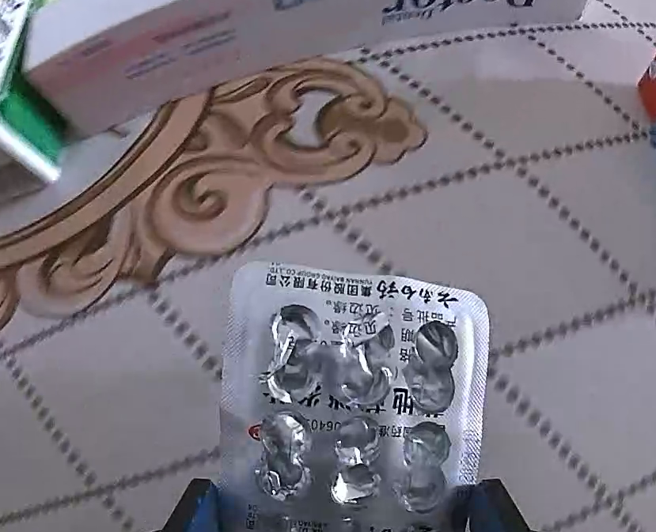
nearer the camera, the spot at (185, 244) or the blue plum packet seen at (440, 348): No blue plum packet in view
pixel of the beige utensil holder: Beige utensil holder not found
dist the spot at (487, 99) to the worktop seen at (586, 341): 0.098 meters
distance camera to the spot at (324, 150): 0.175 meters
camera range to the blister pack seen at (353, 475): 0.102 meters
